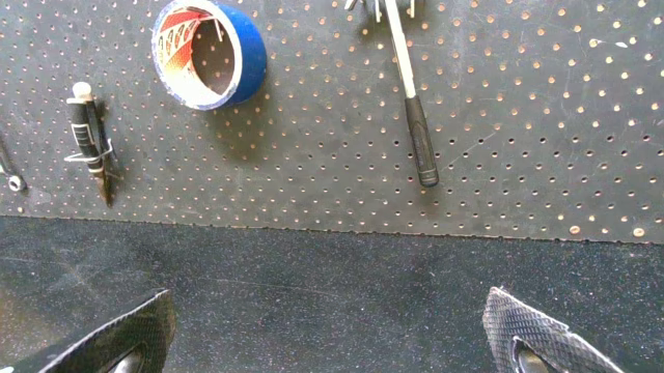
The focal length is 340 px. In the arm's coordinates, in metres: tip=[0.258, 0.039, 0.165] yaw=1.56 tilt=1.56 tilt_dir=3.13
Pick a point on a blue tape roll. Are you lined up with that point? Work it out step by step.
Blue tape roll: at (171, 22)
Where the gripper would land if it went straight down: below the picture
Error right in the picture: about -0.138 m
Error up in the picture: about 0.255 m
Picture right, in the arm's axes = (cos(yaw), sin(yaw)) = (cos(1.56), sin(1.56)) = (0.011, 1.000)
Picture up, in the arm's axes = (-sin(yaw), cos(yaw)) = (-1.000, 0.011)
Move = error right * picture right + error up * picture up = -0.138 * (0.011, 1.000) + 0.255 * (-1.000, 0.011) = (-0.257, -0.135) m
Target = tip + move = (0.258, 0.039) + (-0.257, -0.135) = (0.001, -0.096) m
Length of the move = sqrt((-0.257)^2 + (-0.135)^2) = 0.290 m
Lined up (within 0.02 m)? 0.290 >= 0.02, so no
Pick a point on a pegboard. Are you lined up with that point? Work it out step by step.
Pegboard: at (541, 70)
Where the gripper would land if it went straight down: below the picture
Error right in the picture: about 0.171 m
Error up in the picture: about 0.223 m
Picture right, in the arm's axes = (cos(yaw), sin(yaw)) = (cos(1.56), sin(1.56)) = (0.011, 1.000)
Picture up, in the arm's axes = (-sin(yaw), cos(yaw)) = (-1.000, 0.011)
Move = error right * picture right + error up * picture up = 0.171 * (0.011, 1.000) + 0.223 * (-1.000, 0.011) = (-0.221, 0.173) m
Target = tip + move = (0.258, 0.039) + (-0.221, 0.173) = (0.037, 0.212) m
Length of the move = sqrt((-0.221)^2 + 0.173^2) = 0.281 m
Lined up (within 0.02 m)? 0.281 >= 0.02, so no
